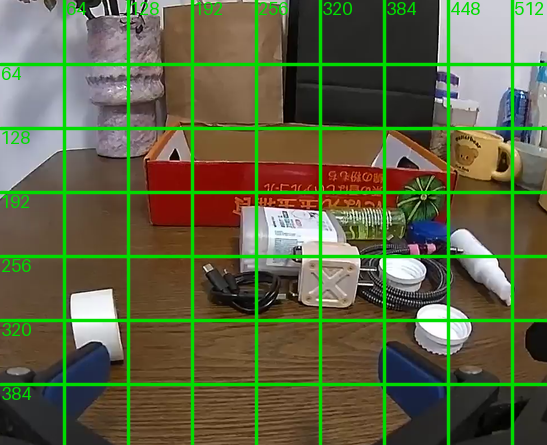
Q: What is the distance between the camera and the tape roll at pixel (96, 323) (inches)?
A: roughly 9 in
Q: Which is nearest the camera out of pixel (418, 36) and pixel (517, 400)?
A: pixel (517, 400)
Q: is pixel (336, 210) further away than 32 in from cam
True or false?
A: false
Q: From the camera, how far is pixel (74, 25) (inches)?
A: roughly 27 in
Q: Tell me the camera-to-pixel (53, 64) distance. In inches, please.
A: roughly 27 in
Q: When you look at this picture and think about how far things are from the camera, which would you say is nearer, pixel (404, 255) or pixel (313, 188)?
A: pixel (404, 255)
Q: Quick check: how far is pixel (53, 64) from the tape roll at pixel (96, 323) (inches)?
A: roughly 27 in
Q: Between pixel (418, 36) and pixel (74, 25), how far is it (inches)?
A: roughly 25 in
